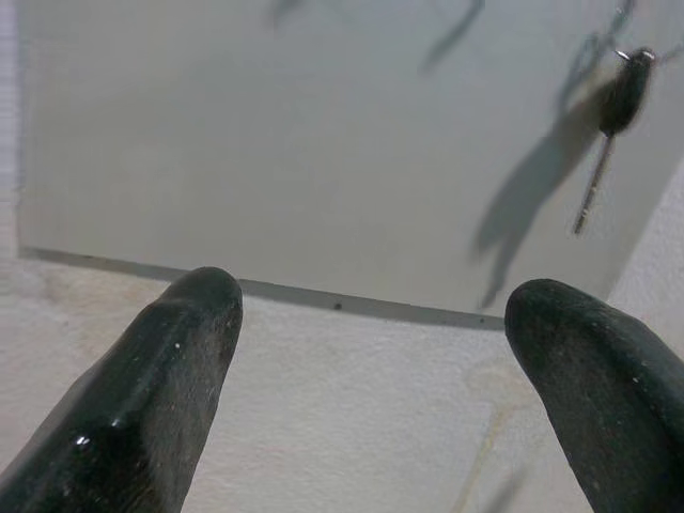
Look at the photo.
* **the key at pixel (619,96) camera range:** 0.19 meters.
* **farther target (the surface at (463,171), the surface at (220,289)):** The surface at (463,171).
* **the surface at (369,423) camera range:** 0.25 meters.
